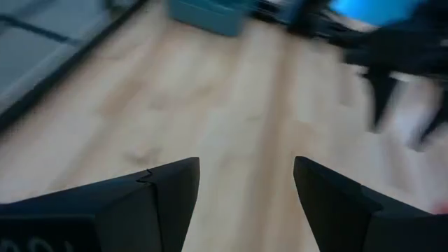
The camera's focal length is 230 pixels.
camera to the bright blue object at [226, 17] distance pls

That's 461mm.

